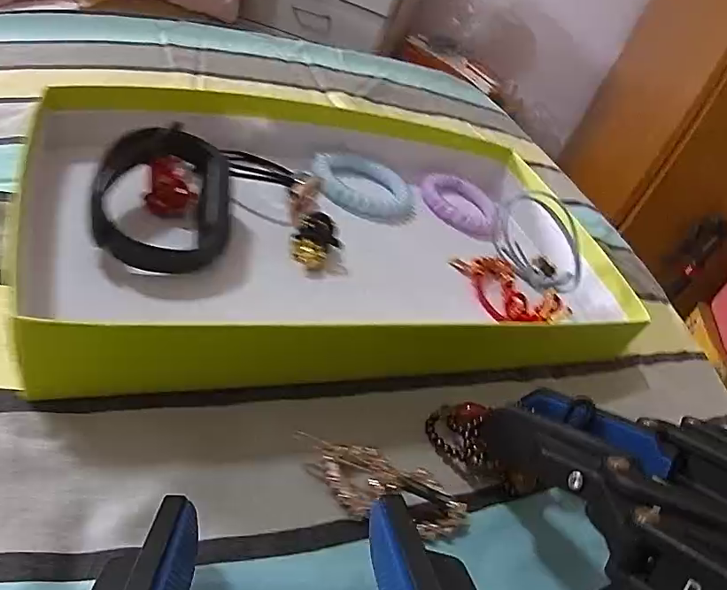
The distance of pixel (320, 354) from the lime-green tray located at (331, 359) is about 6mm.
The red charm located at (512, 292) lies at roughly 257mm from the camera.
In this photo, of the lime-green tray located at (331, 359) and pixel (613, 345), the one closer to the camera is the lime-green tray located at (331, 359).
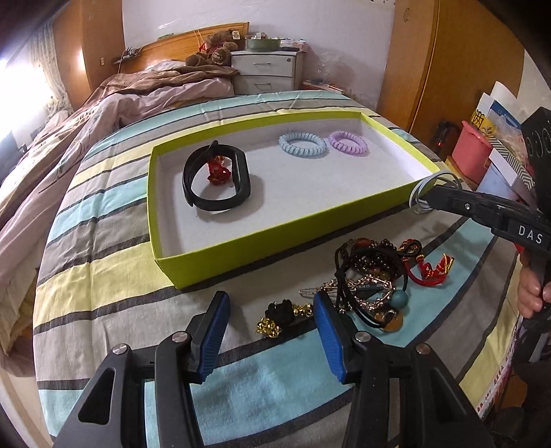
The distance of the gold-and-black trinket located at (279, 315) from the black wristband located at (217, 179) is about 132mm.
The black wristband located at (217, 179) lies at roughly 183mm from the camera.
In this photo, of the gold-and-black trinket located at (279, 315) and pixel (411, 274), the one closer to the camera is the gold-and-black trinket located at (279, 315).
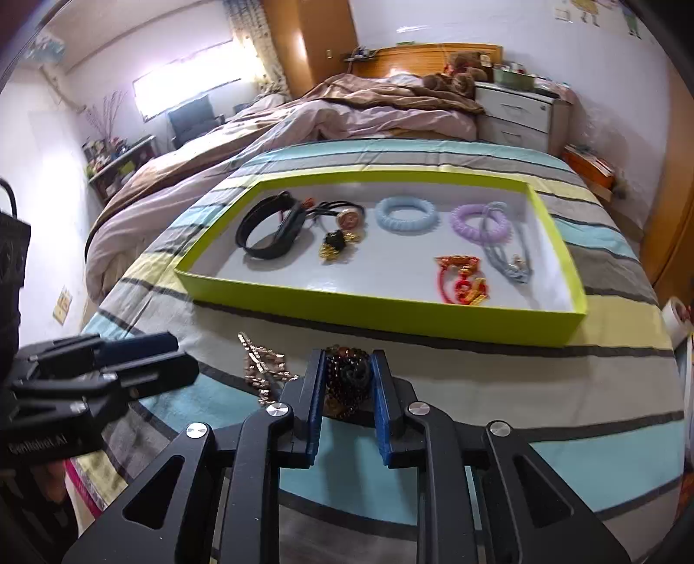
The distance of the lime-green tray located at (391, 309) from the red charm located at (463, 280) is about 56mm.
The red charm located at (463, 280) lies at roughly 153mm from the camera.
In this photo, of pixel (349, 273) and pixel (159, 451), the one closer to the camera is pixel (159, 451).
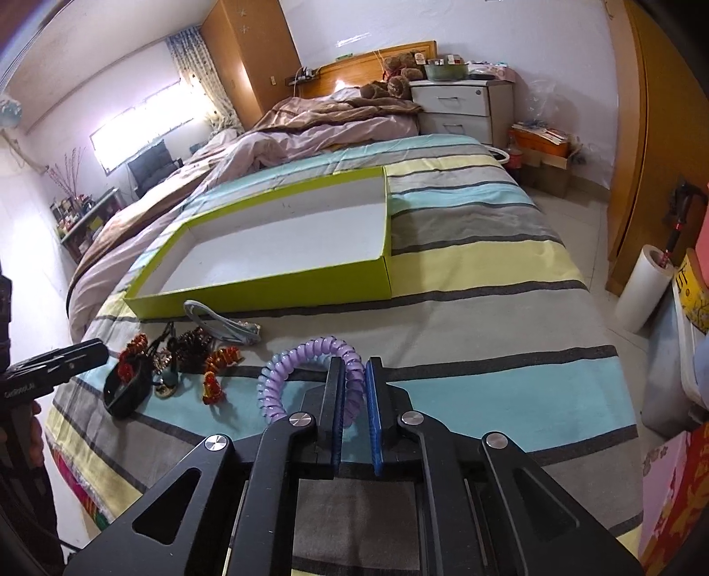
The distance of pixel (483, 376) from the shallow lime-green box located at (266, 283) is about 139mm.
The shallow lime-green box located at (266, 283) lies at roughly 171mm from the camera.
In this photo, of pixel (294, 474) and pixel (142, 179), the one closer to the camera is pixel (294, 474).
